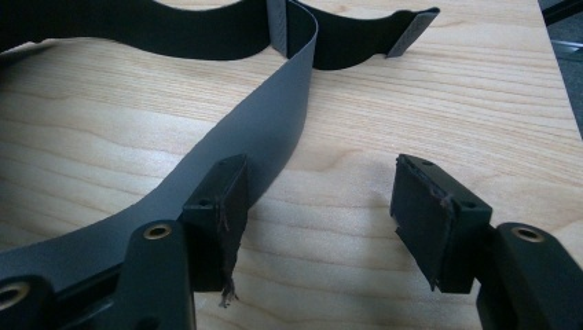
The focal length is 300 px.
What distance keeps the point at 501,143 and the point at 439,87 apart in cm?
3.7

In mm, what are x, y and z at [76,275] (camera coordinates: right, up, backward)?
(-54, -28, -74)

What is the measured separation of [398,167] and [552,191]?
7.1cm

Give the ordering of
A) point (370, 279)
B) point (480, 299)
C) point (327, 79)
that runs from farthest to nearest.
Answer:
point (327, 79), point (370, 279), point (480, 299)

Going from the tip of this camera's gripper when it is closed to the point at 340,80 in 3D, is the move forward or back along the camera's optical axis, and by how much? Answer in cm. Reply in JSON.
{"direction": "forward", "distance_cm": 3.0}

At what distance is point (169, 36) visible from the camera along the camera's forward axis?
0.475 ft

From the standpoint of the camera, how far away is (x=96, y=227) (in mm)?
88

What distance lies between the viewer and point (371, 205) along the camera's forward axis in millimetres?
111

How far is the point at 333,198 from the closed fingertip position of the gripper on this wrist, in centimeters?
0.9

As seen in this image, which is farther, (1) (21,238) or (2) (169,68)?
(2) (169,68)

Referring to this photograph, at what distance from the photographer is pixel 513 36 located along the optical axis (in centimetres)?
15.7

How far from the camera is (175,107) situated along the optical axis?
0.135 m

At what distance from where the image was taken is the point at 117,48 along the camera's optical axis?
156mm

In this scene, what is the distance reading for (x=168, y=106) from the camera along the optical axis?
0.445 feet

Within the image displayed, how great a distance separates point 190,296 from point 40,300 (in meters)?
0.024

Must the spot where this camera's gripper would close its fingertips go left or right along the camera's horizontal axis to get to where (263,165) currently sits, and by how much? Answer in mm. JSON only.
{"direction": "left", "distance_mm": 18}

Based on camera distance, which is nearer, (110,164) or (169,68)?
(110,164)

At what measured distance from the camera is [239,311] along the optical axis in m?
0.093

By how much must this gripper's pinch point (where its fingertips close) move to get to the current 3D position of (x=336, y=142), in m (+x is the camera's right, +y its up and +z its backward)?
(0.010, 0.016, -0.013)

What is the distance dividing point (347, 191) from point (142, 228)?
73 millimetres

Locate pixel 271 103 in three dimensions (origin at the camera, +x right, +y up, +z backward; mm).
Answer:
(-6, 20, -98)

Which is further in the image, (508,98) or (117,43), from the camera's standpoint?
(117,43)

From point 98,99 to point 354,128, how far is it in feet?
0.387

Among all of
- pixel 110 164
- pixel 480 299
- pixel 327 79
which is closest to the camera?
pixel 480 299

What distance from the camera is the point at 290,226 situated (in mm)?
107

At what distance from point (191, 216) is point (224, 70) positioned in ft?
0.332

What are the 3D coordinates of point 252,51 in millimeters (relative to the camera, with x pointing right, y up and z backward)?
(-20, 57, -150)
